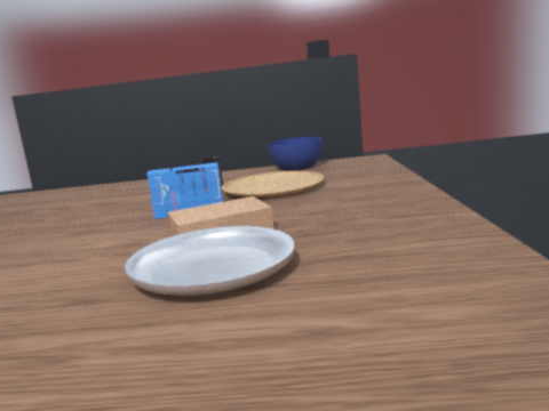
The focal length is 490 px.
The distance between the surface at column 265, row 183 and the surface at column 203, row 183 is 16cm.
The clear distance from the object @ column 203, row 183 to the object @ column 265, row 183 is 3cm.
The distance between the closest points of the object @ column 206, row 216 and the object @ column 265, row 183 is 7cm.
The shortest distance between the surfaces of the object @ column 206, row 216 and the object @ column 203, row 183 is 5cm.
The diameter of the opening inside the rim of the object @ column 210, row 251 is 14cm.
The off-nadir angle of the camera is 76°.
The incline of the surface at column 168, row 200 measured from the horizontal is 90°.
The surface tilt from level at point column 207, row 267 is 0°.
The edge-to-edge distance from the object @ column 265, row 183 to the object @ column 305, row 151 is 4cm.
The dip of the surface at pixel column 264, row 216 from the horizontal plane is 90°.
